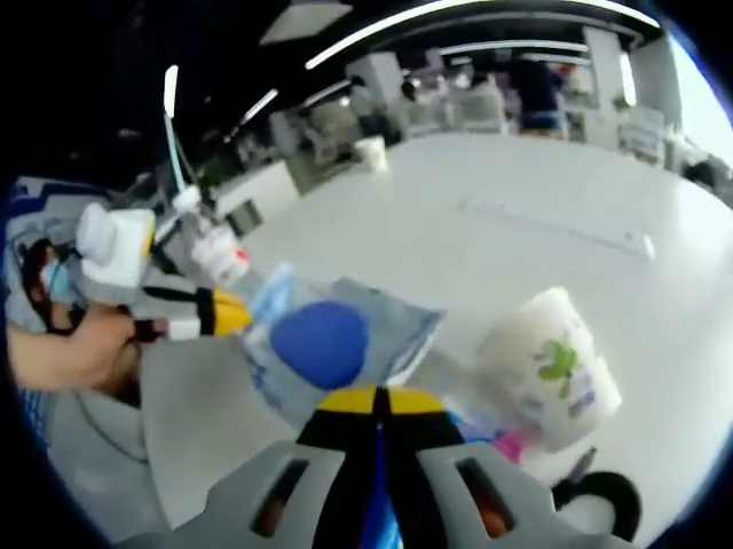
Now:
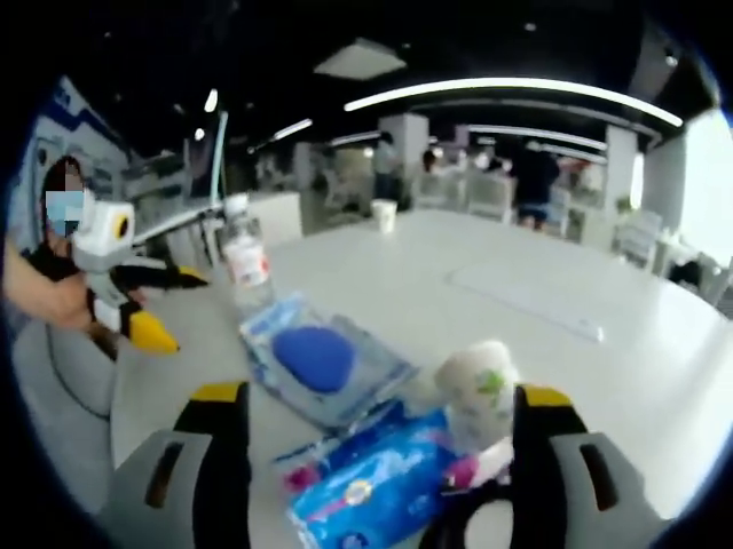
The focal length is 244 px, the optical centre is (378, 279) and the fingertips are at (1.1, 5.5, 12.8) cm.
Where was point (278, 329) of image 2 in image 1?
[275, 319]
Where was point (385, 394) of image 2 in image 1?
[406, 361]
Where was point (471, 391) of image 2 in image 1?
[531, 376]
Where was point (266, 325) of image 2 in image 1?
[259, 317]
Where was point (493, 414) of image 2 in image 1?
[565, 407]
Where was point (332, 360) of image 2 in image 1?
[341, 339]
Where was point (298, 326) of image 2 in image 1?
[296, 308]
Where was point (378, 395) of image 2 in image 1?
[398, 365]
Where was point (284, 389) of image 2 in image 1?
[286, 393]
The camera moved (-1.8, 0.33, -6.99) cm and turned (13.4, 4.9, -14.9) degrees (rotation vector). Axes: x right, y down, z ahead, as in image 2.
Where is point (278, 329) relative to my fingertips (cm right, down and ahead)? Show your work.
Same point in image 1: (275, 319)
Lens distortion: small
Without the rotation = (275, 319) rotated by (-13.4, -4.9, 14.9) degrees = (227, 349)
Disparity in x = 227 - 278 = -51 px
Pixels from centre = 227 - 378 = -151 px
Depth = (focal length * move right - pixels from centre * move ahead) / disparity = (244 * (-1.8) - (-151) * (-6.99)) / (-51) = (-439.2 - 1055.49) / (-51) = -1494.69 / (-51) = 29.3 cm
Right of the camera ≈ -12.9 cm
Down from the camera ≈ 6.7 cm
Offset = (right, down, depth) - fingertips = (-12.9, 6.7, 29.3) - (1.1, 5.5, 12.8) = (-14.0, 1.2, 16.5) cm
If I closed now, would that point be between the fingertips? no
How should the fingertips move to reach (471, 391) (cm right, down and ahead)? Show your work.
Same point in image 1: (531, 376)
Lens distortion: significant, but it mostly cancels in the depth
Without the rotation = (531, 376) rotated by (-13.4, -4.9, 14.9) degrees = (484, 483)
Disparity in y = 483 - 391 = 92 px
Pixels from centre = 483 - 279 = 204 px
Depth = (focal length * move down - pixels from centre * move ahead) / disparity = (244 * 0.33 - 204 * (-6.99)) / 92 = (80.52 - (-1425.96)) / 92 = 1506.48 / 92 = 16.4 cm
Right of the camera ≈ 7.2 cm
Down from the camera ≈ 8.7 cm
Offset = (right, down, depth) - fingertips = (7.2, 8.7, 16.4) - (1.1, 5.5, 12.8) = (6.1, 3.2, 3.6) cm
If I closed now, would that point be between the fingertips? no
